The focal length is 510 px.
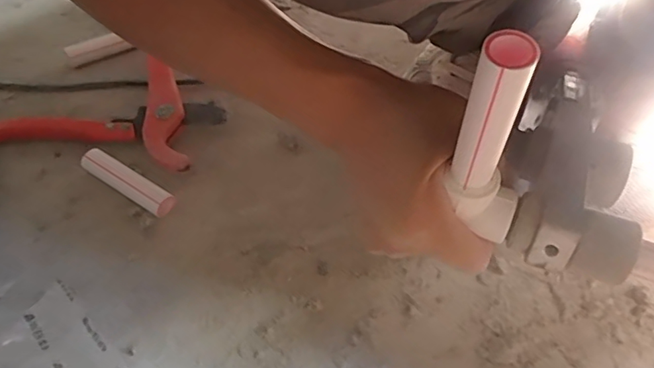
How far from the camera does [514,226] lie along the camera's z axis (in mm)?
261

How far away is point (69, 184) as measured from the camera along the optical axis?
422 millimetres

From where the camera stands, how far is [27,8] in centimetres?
60.1

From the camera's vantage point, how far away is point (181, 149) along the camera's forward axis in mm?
443

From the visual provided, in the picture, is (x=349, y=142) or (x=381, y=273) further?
(x=381, y=273)

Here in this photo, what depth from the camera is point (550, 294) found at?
1.259ft

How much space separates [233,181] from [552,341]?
274 mm

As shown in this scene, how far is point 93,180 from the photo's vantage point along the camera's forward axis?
16.73 inches

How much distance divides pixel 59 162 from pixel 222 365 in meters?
0.238

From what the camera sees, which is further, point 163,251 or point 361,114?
point 163,251

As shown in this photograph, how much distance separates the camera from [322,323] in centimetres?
35.8

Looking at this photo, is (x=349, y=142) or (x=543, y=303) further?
(x=543, y=303)

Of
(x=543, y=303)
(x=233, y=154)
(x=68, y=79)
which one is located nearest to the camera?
(x=543, y=303)

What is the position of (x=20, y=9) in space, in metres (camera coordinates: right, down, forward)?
(-0.360, -0.205, 0.600)

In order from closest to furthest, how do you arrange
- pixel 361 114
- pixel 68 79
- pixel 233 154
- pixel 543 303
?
1. pixel 361 114
2. pixel 543 303
3. pixel 233 154
4. pixel 68 79

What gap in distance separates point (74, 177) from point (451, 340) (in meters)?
0.326

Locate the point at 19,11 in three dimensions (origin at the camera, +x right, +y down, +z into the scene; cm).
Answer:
(-35.9, -20.1, 59.5)

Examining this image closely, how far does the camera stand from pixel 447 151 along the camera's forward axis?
0.841 feet

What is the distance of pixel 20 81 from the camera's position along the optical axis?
511mm

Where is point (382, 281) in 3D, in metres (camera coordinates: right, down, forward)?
(0.041, 0.072, 0.379)

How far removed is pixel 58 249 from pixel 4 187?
3.33 inches

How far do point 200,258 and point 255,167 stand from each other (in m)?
0.099

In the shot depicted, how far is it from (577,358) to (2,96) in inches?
21.55
